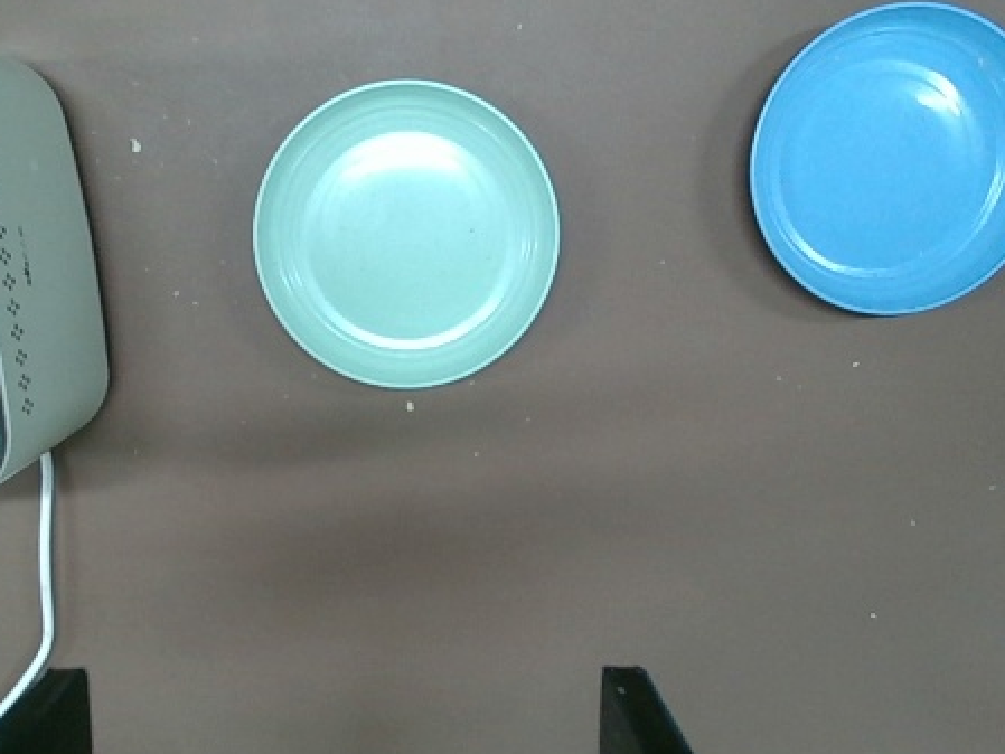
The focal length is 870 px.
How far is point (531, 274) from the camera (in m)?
0.575
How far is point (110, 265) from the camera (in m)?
0.589
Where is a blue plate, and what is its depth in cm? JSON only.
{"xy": [900, 159], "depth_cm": 57.0}
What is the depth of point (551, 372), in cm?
60.5
